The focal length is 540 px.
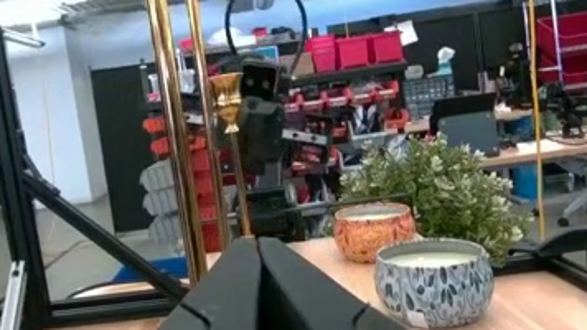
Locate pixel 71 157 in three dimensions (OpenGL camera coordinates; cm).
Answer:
(-217.0, 7.4, -498.3)

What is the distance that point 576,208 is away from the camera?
13.746 ft

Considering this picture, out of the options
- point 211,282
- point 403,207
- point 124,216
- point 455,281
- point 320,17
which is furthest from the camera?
point 320,17

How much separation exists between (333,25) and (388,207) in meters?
4.945

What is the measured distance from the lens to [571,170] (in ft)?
15.461

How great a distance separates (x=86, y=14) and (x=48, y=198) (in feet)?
16.083

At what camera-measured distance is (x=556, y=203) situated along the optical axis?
432.4cm

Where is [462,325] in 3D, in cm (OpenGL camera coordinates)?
(8.7, -8.4, -29.8)

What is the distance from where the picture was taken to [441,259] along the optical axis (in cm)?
31.4

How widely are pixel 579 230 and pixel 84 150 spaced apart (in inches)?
190.98

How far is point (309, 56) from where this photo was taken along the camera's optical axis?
2380 mm

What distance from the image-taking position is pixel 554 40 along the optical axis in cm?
480.5

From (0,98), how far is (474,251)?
0.658m

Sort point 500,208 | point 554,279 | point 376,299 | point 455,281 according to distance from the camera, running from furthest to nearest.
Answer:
point 554,279 → point 500,208 → point 376,299 → point 455,281

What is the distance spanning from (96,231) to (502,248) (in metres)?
0.517

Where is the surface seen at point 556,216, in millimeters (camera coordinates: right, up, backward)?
(1771, -358, -4012)

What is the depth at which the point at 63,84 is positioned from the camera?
196.27 inches

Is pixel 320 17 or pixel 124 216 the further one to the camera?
pixel 320 17

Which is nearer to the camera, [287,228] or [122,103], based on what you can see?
[287,228]

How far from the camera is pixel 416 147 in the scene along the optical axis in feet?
2.009

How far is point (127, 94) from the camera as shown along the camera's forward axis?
4.749 metres

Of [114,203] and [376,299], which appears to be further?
[114,203]

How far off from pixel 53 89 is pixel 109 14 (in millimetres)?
938
